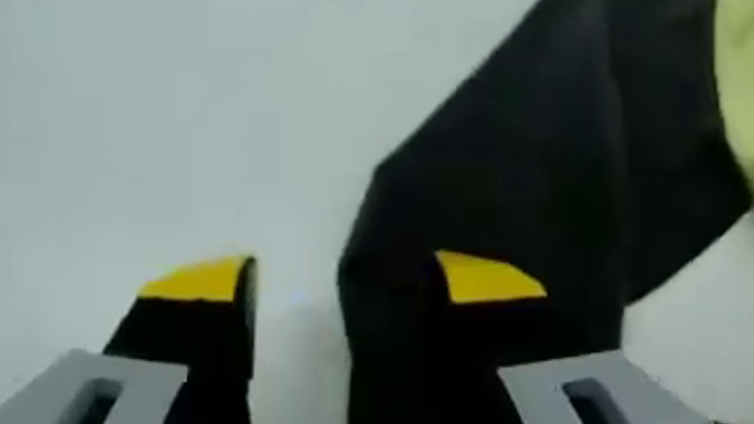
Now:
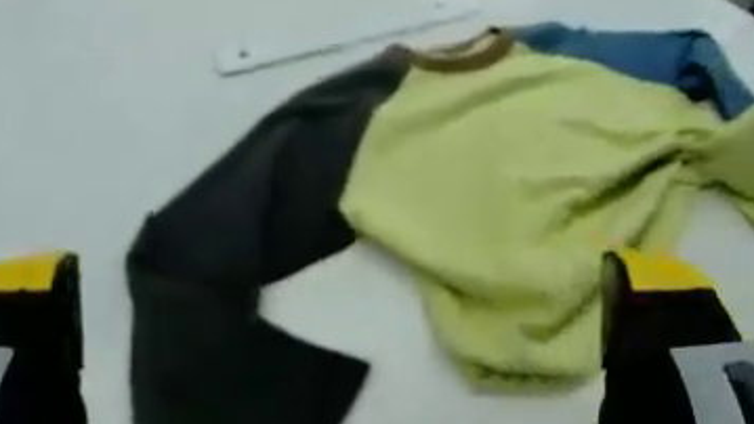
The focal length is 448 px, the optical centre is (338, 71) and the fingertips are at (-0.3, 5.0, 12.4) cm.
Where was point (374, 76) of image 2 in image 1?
out of view
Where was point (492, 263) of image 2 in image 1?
out of view
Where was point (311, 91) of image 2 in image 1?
out of view
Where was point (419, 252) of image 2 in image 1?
out of view
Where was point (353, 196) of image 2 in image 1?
[730, 109]
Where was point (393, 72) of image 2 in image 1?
out of view
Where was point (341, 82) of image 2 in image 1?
out of view
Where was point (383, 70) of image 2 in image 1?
out of view
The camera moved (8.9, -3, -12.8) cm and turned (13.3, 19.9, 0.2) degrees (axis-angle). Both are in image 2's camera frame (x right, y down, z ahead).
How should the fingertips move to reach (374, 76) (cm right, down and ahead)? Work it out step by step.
Same point in image 1: out of view, so can't triangulate
Estimated depth ≈ 38.0 cm
Right of the camera = (x - centre x) · depth / focal length = (374 - 338) · 38.0 / 448 = 3.1 cm
Down from the camera = (y - centre y) · depth / focal length = (76 - 71) · 38.0 / 448 = 0.4 cm
From the fingertips = (right, down, depth) - fingertips = (3.1, 0.4, 38.0) - (-0.3, 5.0, 12.4) = (3.4, -4.6, 25.6) cm
Is that point where the fingertips would close? no
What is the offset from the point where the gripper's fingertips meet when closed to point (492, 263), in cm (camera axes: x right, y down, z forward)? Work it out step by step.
Same point in image 1: out of view, so can't triangulate
Estimated depth ≈ 22.5 cm
Right of the camera ≈ 8.7 cm
Down from the camera ≈ 10.8 cm
From the fingertips = (right, down, depth) - fingertips = (8.7, 10.8, 22.5) - (-0.3, 5.0, 12.4) = (9.0, 5.8, 10.1) cm
Is that point where the fingertips would close? no
